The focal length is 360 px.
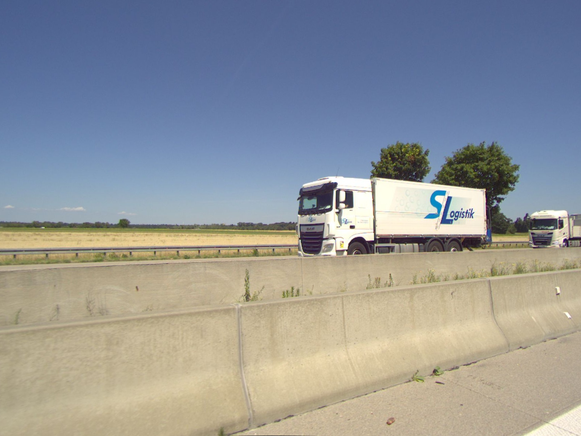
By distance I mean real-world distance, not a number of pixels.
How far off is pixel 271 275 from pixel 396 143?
109 feet

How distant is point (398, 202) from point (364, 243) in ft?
8.25

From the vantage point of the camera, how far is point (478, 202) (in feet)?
61.9

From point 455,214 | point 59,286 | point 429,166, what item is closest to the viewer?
point 59,286

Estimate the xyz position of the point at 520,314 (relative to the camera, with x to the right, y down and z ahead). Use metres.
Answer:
(3.10, 1.26, 4.97)

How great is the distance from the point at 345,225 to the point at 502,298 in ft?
33.5

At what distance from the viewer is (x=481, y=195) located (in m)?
19.1

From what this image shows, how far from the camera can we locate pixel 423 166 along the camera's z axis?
36.1 metres

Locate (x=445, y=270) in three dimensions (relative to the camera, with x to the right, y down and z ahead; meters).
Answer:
(3.31, 1.09, 7.80)

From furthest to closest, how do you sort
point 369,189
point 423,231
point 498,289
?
point 423,231
point 369,189
point 498,289

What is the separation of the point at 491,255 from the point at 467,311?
521 centimetres

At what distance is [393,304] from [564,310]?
3.57 metres

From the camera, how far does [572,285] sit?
602 cm

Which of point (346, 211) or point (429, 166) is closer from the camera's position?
point (346, 211)

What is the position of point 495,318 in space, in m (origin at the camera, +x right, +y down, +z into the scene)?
(2.60, 1.23, 4.66)

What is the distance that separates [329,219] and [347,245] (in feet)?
5.06

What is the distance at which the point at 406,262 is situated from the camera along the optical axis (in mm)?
7162

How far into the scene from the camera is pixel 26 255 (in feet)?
65.8

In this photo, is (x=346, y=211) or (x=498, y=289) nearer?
(x=498, y=289)

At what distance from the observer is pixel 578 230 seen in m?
36.0

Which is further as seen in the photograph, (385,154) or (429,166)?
(429,166)

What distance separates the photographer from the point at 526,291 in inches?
204

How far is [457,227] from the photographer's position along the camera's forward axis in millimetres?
17778
